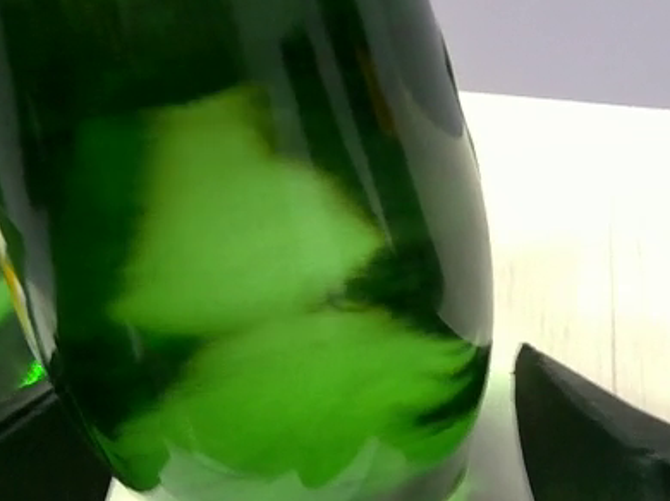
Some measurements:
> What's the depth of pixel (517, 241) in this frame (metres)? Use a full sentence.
The distance between the lens and pixel (517, 241) is 0.195 metres.
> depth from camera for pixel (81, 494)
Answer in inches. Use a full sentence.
Relative to the camera, pixel (81, 494) sits at a depth of 4.9 inches.
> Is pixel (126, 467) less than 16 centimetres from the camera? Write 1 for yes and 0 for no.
1
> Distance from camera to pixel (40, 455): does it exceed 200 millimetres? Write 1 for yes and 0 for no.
0
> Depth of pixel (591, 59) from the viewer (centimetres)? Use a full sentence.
The z-distance from the camera to pixel (591, 59) is 22.1 centimetres.
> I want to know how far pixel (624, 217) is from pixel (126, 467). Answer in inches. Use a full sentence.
Pixel (126, 467) lies at a distance from pixel (624, 217) of about 6.2 inches.
